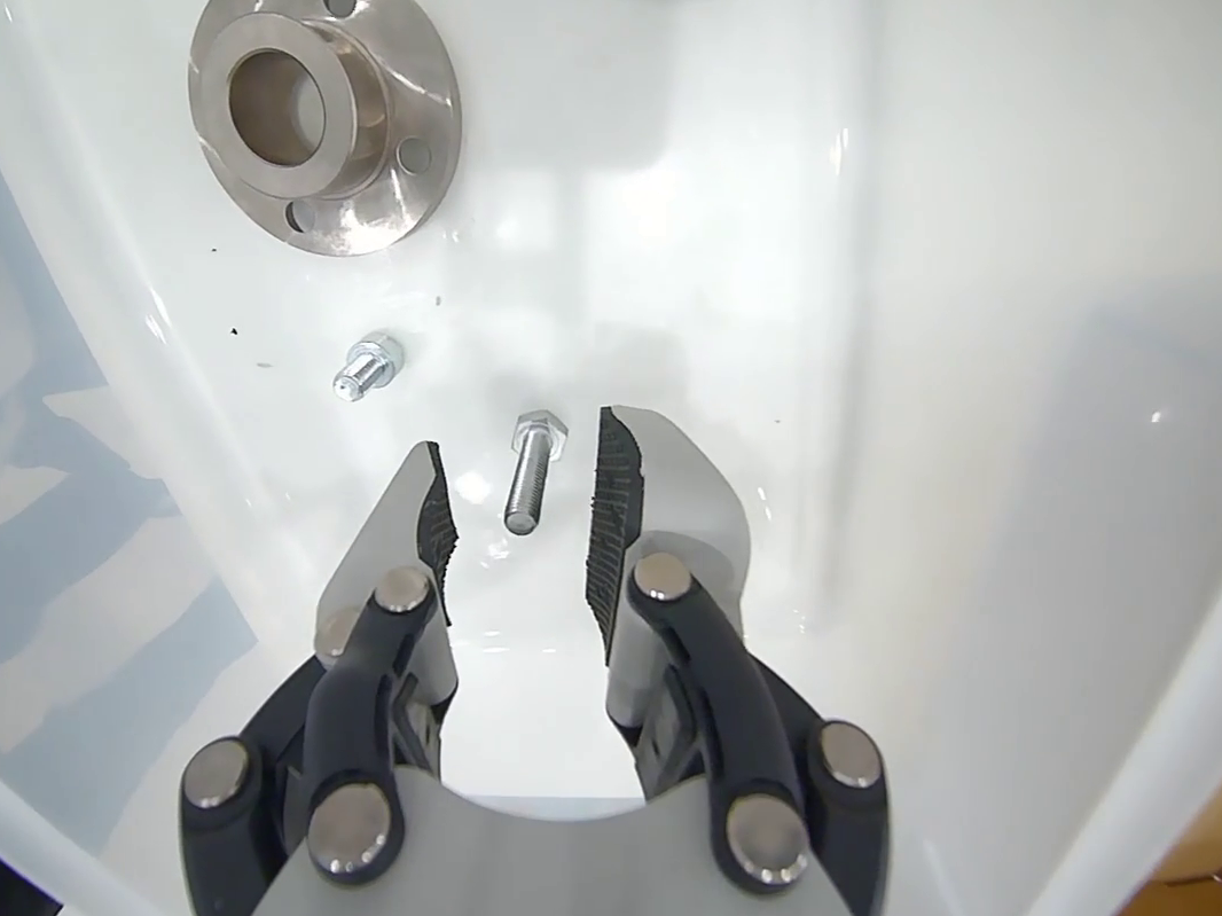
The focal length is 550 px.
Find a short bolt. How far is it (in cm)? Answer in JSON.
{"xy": [367, 365], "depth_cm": 14.1}
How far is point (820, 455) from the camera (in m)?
0.15
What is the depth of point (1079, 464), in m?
0.14
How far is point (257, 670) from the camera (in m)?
0.20
